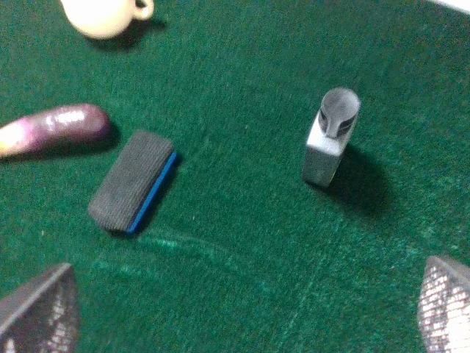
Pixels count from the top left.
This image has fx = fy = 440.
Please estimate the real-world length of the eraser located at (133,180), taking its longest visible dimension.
12.1 centimeters
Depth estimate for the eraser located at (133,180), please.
49.7 centimeters
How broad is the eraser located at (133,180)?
5.9 centimeters
